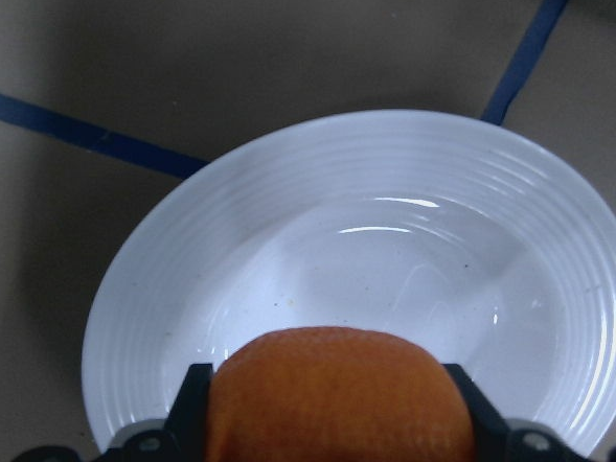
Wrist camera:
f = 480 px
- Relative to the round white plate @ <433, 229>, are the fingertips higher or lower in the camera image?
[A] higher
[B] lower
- [B]
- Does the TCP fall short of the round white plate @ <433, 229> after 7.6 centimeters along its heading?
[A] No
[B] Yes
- [A]
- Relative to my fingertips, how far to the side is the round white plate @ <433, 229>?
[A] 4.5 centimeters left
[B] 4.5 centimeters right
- [B]
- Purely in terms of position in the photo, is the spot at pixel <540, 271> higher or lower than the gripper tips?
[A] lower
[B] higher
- [B]
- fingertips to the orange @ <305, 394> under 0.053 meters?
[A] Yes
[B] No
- [A]
